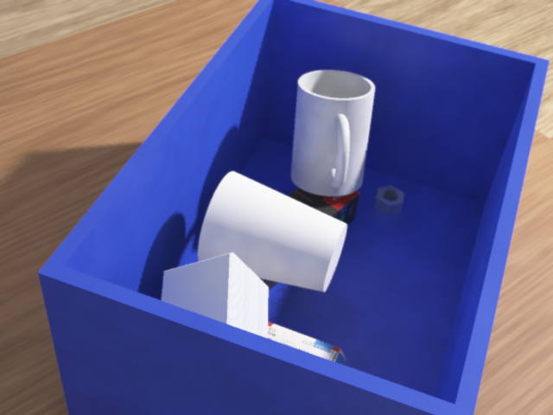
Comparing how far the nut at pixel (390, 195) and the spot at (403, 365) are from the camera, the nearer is the spot at (403, 365).
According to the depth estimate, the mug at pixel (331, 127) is 26.1 inches from the camera.
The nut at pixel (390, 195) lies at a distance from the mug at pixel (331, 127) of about 5.3 inches.
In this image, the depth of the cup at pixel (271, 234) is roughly 23.0 inches.
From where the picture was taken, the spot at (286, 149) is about 32.1 inches away.
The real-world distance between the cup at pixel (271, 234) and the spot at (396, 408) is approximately 7.9 inches.
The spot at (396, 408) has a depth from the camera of 16.4 inches.
